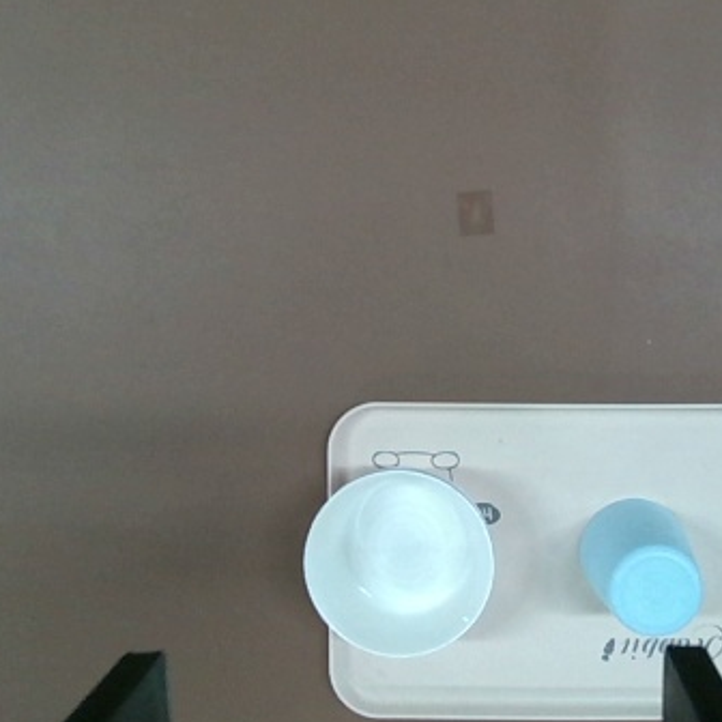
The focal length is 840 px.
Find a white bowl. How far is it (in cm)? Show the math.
Position in the image: (396, 549)
Edge pixels: (304, 562), (493, 562)
Size in the image = 493 - 304 = 189 px
Actual size ≈ 12.0 cm
Distance from the camera = focal length · actual size / size in the image = 840 · 12.0 / 189 = 53.3 cm
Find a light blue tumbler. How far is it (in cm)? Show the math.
Position in the image: (641, 566)
Edge pixels: (596, 591), (688, 545)
Size in the image = √((688 - 596)² + (591 - 545)²) = 103 px
Actual size ≈ 6.2 cm
Distance from the camera = focal length · actual size / size in the image = 840 · 6.2 / 103 = 50.6 cm
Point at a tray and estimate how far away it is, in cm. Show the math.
Position in the image: (544, 652)
Edge pixels: (552, 405), (552, 718)
Size in the image = 718 - 405 = 313 px
Actual size ≈ 22.0 cm
Distance from the camera = focal length · actual size / size in the image = 840 · 22.0 / 313 = 59.0 cm
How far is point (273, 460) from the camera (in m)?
0.577
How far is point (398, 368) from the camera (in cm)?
57.3
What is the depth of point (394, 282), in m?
0.570
